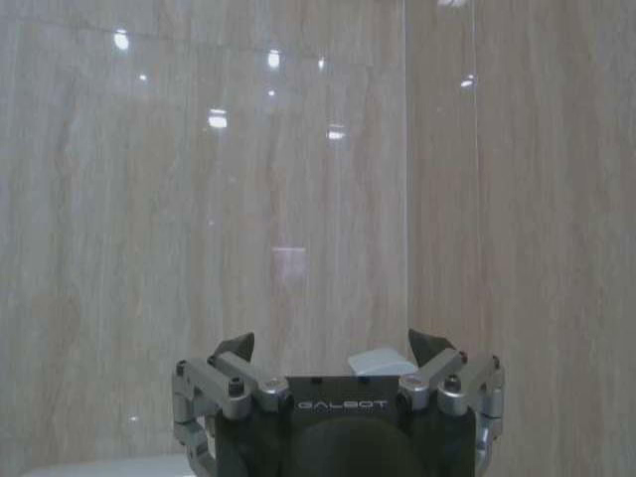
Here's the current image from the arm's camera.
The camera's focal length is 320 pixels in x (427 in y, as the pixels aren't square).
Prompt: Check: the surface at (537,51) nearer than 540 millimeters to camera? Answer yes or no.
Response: yes

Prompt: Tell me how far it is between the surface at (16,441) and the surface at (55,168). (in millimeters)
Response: 385 millimeters

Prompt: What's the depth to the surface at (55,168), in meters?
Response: 0.643 meters

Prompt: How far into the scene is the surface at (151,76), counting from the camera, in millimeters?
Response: 692 millimeters

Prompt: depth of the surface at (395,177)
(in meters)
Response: 0.778 meters

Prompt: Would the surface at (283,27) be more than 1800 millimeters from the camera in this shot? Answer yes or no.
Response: no

